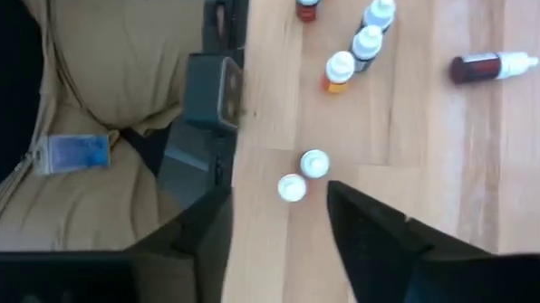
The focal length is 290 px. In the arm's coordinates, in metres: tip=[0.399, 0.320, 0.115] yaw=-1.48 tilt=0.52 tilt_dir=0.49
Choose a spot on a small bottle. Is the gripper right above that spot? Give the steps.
Small bottle: at (488, 66)
Where the gripper would land: (295, 184)
Gap right in the picture ≈ 0.122 m
Gap up in the picture ≈ 0.076 m
Picture right, in the arm's axes = (cos(yaw), sin(yaw)) = (cos(-1.48), sin(-1.48)) = (0.091, -0.996)
Picture up, in the arm's axes = (-sin(yaw), cos(yaw)) = (0.996, 0.091)
Move = gap right × picture right + gap up × picture up = 0.122 × (0.091, -0.996) + 0.076 × (0.996, 0.091) = (0.087, -0.115) m
New position = tip + move = (0.399, 0.320) + (0.087, -0.115) = (0.486, 0.205) m
Distance to move = √(0.087² + (-0.115)²) = 0.144 m
Lined up (within 0.02 m)? 0.144 ≥ 0.02, so no
